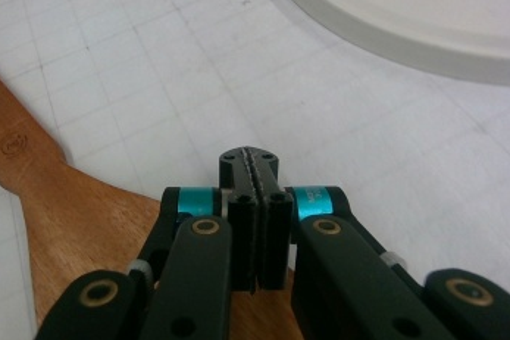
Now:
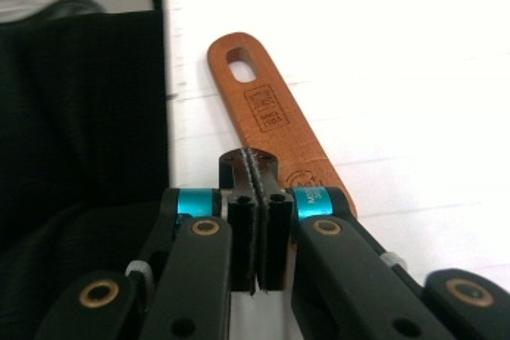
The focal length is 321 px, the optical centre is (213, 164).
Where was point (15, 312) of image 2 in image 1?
out of view
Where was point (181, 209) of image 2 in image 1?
on the gripper
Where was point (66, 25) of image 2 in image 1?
out of view
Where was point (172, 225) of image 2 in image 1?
on the gripper
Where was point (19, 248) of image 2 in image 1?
out of view
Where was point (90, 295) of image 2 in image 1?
on the gripper
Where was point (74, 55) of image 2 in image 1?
out of view
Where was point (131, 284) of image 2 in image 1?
on the gripper
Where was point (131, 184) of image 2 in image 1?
out of view
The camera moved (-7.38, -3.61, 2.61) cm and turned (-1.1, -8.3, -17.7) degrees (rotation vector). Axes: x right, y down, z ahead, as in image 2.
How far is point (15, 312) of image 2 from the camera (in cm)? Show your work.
In image 1: out of view, so can't triangulate
Depth ≈ 17.0 cm
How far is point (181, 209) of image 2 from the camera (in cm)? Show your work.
In image 1: it moves with the camera, so can't triangulate
Depth ≈ 7.5 cm
